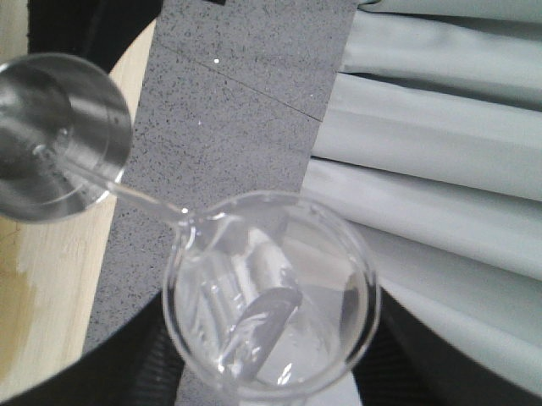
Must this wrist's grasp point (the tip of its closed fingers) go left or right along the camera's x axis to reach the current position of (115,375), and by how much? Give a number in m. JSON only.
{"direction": "left", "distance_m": 0.027}

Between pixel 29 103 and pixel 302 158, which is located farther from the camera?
pixel 302 158

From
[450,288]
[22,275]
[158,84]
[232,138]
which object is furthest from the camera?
[450,288]

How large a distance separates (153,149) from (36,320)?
6.02 inches

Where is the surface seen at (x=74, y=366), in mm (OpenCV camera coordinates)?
(-35, 30, 73)

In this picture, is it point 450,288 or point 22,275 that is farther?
point 450,288

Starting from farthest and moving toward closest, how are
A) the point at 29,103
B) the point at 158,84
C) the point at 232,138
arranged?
1. the point at 232,138
2. the point at 158,84
3. the point at 29,103

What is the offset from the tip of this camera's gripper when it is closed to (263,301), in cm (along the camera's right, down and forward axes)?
(-0.4, 0.3, 1.6)

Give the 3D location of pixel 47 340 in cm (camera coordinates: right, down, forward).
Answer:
(-16.4, 10.5, 30.2)

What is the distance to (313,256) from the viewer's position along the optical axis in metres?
0.12

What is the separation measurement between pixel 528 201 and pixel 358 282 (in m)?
0.45

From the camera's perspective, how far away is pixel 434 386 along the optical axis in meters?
0.07

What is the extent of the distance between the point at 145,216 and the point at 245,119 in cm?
14.8

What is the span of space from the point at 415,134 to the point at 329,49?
0.507ft

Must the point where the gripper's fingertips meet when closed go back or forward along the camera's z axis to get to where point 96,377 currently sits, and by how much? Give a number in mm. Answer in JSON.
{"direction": "back", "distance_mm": 48}

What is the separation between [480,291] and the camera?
0.48m

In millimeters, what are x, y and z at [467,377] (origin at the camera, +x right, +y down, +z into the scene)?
(32, 31, 70)

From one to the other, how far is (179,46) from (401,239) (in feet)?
1.16

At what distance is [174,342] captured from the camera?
9.6 centimetres

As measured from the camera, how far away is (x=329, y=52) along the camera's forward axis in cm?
53.5

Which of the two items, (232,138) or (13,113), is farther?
(232,138)

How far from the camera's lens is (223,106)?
0.41m

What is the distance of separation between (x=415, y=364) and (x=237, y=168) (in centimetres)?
39.0

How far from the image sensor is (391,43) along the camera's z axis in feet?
1.76

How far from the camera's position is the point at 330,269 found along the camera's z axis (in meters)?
0.13

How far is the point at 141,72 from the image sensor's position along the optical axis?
0.30m

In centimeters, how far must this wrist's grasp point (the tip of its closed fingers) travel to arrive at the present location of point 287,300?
1.8
